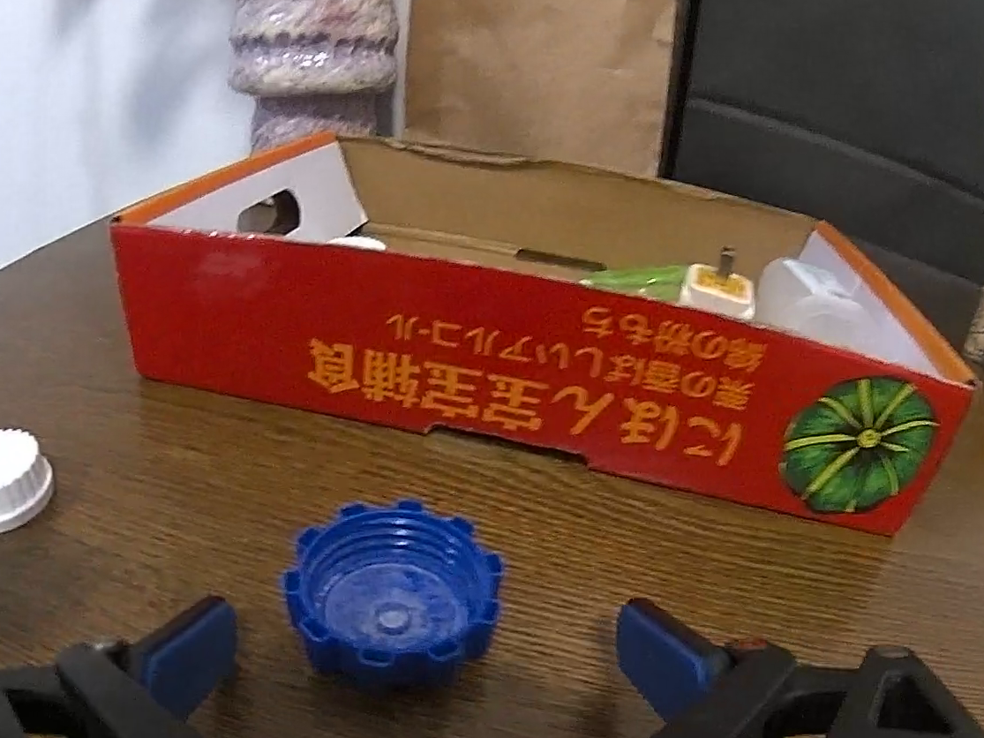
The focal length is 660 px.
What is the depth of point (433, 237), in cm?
42.1
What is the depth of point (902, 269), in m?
0.35
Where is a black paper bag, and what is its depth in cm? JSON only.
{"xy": [857, 74], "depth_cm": 30.4}
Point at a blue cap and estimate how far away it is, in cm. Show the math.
Location: (391, 592)
Edge pixels: (286, 600), (497, 587)
Apparent span = √((497 − 286)² + (600 − 587)²) = 211 px
True span ≈ 5.0 cm
Distance from the camera = focal length × true span ÷ apparent span = 660 × 5.0 ÷ 211 = 15.6 cm
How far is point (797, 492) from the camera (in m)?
0.21
